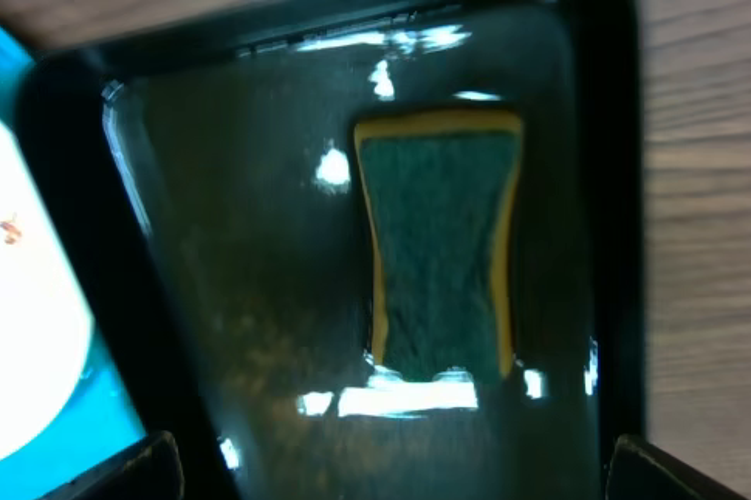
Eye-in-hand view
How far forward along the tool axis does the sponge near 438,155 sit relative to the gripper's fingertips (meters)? About 0.09 meters along the axis.
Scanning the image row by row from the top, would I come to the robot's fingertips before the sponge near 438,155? No.
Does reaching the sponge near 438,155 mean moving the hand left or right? That's right.
